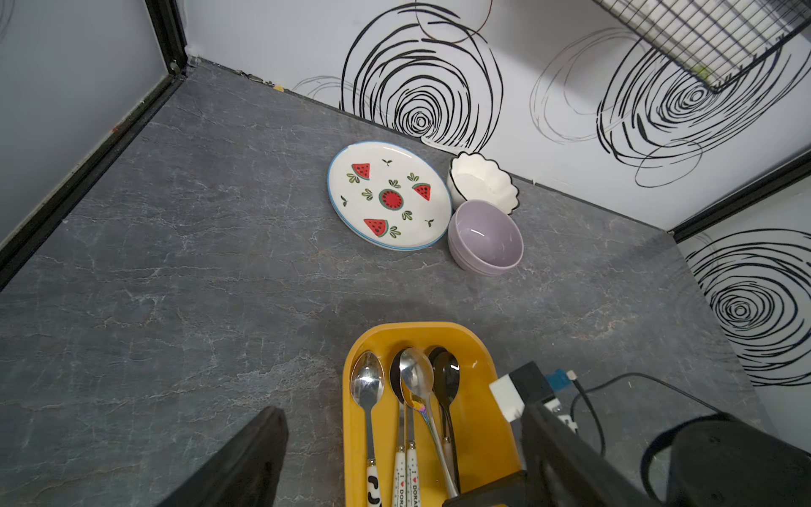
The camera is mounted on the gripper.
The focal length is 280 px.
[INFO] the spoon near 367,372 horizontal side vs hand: Left
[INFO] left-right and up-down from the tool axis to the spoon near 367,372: Left by 38 mm, down by 155 mm
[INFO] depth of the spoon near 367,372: 306 mm
